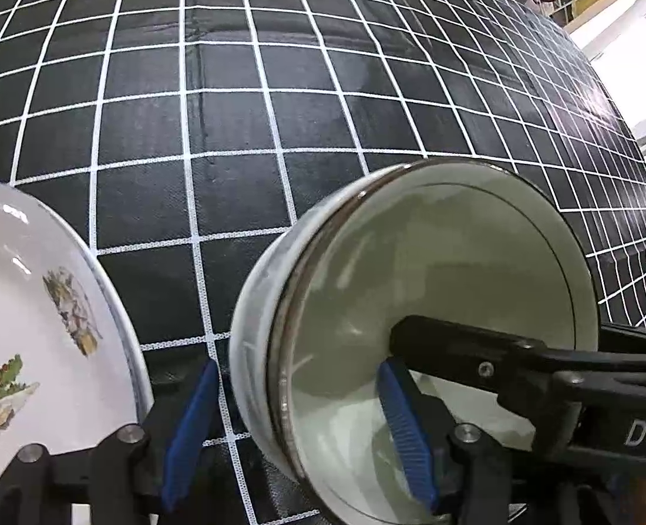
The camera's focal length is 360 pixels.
The z-distance from the camera to the spot at (x=238, y=115) is 19 centimetres.
Between the spot at (x=20, y=140) and the spot at (x=557, y=158), the object deeper in the scene is the spot at (x=557, y=158).
Seen from the camera, the spot at (x=168, y=319) lies at a depth of 15 centimetres.
Between the spot at (x=220, y=238) and the spot at (x=548, y=115), the one more in the foreground is the spot at (x=220, y=238).
Measured from the camera, the spot at (x=96, y=185) is 15 centimetres away.
Taking depth into account, the spot at (x=220, y=238) and the spot at (x=20, y=140) are 13 centimetres apart.
The spot at (x=96, y=185) and the spot at (x=168, y=319) are 8 centimetres apart.
From the spot at (x=548, y=115) to the spot at (x=557, y=158) it is 7 centimetres.
